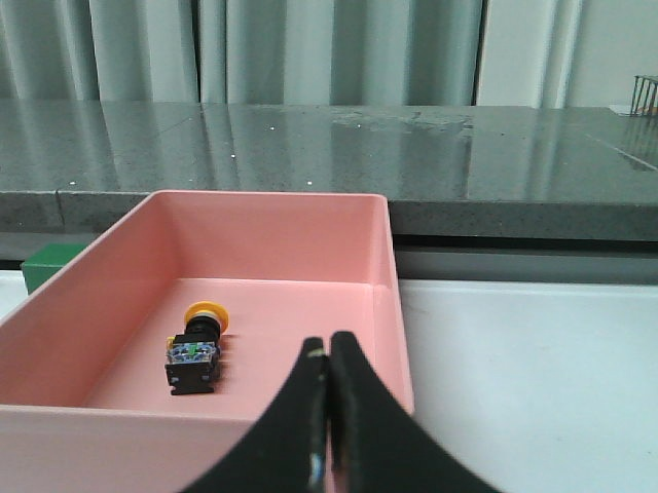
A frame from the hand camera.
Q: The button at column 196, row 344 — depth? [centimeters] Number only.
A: 39.3
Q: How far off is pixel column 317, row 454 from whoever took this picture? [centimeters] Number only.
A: 6.9
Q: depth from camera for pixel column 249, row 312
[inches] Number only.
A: 19.4
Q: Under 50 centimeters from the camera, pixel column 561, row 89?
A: no
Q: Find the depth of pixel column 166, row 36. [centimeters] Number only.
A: 108.2
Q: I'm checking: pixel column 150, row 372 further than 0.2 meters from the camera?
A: yes
